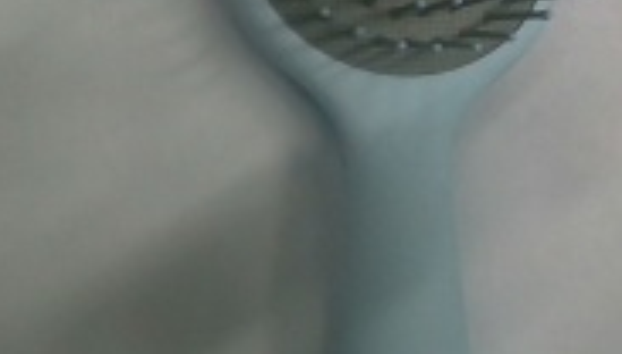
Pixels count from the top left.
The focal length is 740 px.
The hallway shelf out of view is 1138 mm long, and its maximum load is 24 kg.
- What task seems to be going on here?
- The gripper may be getting ready to pick up a hairbrush, though no grasp is visible yet.
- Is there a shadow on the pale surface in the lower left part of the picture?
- Yes, there is.
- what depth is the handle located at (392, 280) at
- roughly 148 mm
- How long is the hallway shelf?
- 1138 mm
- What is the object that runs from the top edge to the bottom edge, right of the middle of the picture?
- A hairbrush
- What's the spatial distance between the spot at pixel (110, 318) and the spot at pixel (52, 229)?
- roughly 23 mm
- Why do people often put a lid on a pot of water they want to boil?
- The lid traps heat, so the water boils sooner.
